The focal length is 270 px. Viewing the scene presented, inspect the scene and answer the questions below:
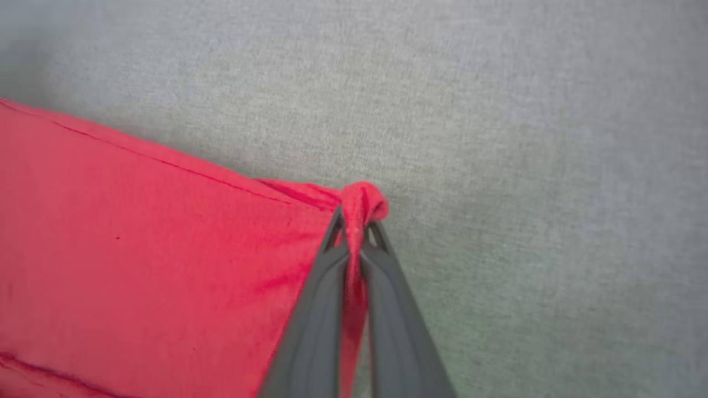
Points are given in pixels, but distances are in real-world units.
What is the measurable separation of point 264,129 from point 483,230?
0.439 ft

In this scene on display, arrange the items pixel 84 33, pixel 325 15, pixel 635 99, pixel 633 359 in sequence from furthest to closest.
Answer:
1. pixel 84 33
2. pixel 325 15
3. pixel 635 99
4. pixel 633 359

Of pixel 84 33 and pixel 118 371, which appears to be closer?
pixel 118 371

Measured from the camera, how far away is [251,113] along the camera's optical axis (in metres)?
0.17

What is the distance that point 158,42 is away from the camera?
196mm

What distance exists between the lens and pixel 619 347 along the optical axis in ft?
0.38

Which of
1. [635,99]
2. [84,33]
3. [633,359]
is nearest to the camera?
[633,359]

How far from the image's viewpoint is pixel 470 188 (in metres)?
0.14

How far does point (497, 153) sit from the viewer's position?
13.8cm

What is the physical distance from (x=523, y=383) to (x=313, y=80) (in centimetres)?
19.1

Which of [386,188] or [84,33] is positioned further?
[84,33]

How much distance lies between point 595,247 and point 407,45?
0.481 feet

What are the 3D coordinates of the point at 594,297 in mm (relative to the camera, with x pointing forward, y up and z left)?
(119, -47, -111)

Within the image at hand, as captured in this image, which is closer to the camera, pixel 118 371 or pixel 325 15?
pixel 118 371

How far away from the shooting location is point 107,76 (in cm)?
19.6

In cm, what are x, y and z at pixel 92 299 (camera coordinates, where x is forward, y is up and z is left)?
(14.9, -6.0, 15.1)

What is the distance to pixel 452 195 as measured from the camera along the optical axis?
0.14 metres

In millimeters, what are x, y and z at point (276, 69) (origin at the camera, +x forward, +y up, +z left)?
(171, 80, 49)

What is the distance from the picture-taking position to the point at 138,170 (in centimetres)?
16.1

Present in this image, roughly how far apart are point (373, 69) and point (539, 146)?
0.329 ft

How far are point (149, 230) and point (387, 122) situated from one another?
151 mm

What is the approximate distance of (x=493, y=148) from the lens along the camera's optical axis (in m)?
0.14

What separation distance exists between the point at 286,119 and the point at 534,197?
0.14m
